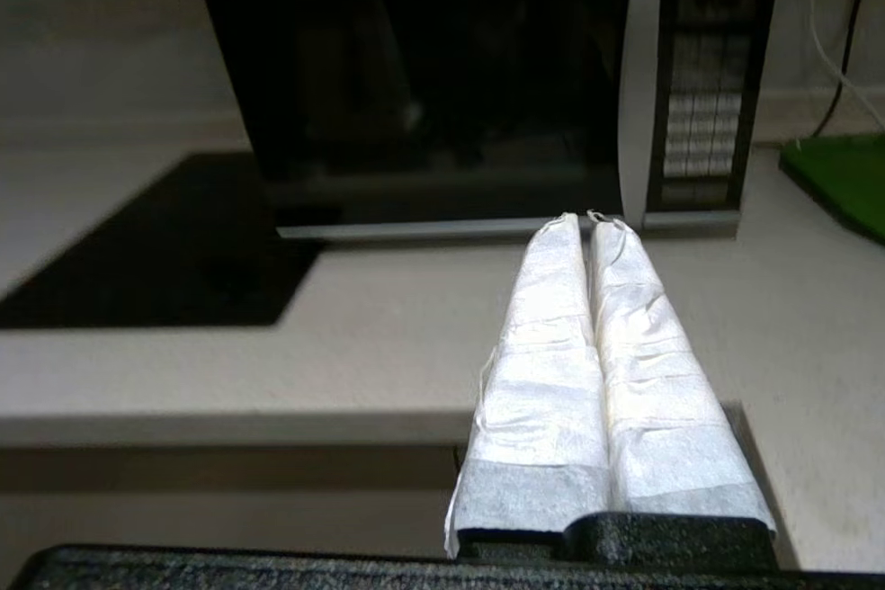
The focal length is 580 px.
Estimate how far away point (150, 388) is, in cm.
47.1
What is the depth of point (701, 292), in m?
0.538
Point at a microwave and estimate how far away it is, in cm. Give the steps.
Pixel: (491, 84)
Endpoints: (234, 93), (758, 86)
Apparent size = √((758 − 234)² + (93 − 86)²) = 524 px
Physical size ≈ 47.4 cm
Distance from the camera = focal length × physical size / apparent size = 580 × 47.4 / 524 = 52.5 cm
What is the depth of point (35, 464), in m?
0.526
